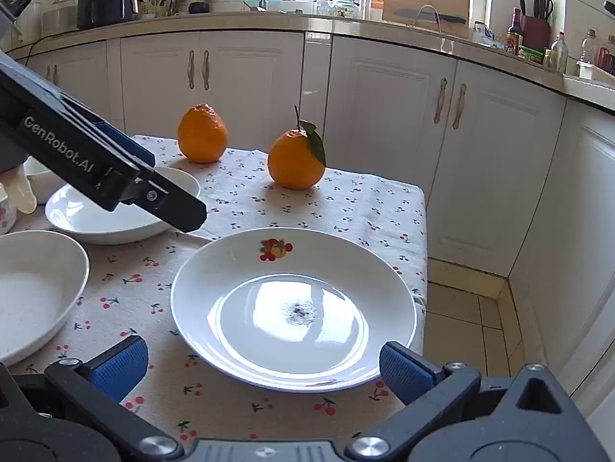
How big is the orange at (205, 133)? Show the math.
Actual size ≈ 7.9 cm
Edges: (177, 133), (227, 133)
Apparent size = 227 - 177 = 50 px
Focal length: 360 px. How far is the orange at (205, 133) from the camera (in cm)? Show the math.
Depth = focal length · actual size / apparent size = 360 · 7.9 / 50 = 56.9 cm
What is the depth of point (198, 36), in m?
1.073
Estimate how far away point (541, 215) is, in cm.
89.8
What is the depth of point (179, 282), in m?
0.265
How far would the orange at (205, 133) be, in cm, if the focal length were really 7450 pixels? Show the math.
Depth = focal length · actual size / apparent size = 7450 · 7.9 / 50 = 1177.1 cm
